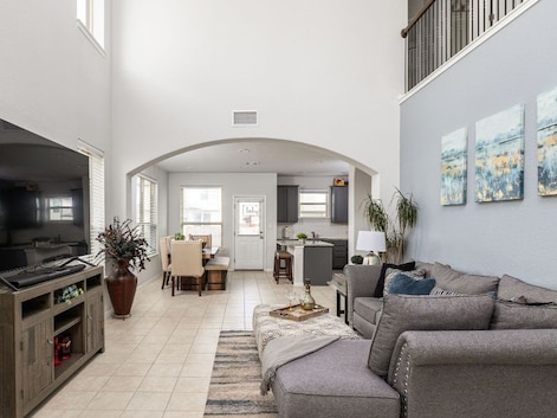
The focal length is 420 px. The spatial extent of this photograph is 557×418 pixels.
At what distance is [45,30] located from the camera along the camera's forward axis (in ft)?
12.5

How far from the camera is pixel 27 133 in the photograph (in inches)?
120

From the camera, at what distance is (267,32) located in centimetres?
579

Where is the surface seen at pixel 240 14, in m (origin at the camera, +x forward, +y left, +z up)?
(5.76, 0.52, 2.61)

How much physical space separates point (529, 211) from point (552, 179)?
1.18 ft

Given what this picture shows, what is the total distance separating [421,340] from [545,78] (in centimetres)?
219

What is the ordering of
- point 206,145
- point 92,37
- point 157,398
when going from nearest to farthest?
point 157,398, point 92,37, point 206,145

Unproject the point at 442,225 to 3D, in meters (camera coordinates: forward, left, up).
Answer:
(4.56, -1.72, -0.18)

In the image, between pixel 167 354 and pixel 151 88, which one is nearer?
pixel 167 354

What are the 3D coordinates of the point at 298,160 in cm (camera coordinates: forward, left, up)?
(911, -42, 103)

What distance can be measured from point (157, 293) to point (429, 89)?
5.32m

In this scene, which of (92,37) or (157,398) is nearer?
(157,398)

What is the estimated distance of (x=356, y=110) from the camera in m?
5.86

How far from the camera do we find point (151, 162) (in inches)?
230

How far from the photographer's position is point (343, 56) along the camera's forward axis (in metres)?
5.84

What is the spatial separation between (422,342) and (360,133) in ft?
13.9

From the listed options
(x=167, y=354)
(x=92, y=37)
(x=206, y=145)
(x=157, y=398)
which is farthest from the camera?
(x=206, y=145)

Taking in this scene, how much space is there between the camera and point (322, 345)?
2731 millimetres

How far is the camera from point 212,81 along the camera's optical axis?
5.74 meters

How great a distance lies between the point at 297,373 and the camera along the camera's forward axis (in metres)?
2.22

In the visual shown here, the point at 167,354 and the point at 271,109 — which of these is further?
the point at 271,109

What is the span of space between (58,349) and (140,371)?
2.24 ft

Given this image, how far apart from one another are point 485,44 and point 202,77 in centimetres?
343
